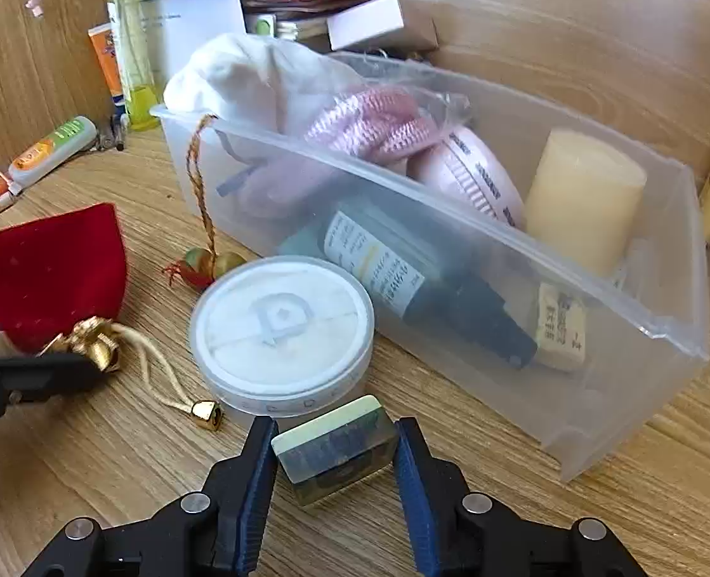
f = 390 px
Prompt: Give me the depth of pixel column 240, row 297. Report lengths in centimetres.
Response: About 13.9 centimetres

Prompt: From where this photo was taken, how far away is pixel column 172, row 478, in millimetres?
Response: About 115 millimetres

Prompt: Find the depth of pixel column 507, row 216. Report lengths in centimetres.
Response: About 15.3 centimetres

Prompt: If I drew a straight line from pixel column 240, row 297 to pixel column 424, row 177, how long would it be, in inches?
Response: About 3.4 inches

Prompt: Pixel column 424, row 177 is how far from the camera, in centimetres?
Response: About 15.6 centimetres

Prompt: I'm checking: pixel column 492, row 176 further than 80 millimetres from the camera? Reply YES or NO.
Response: YES

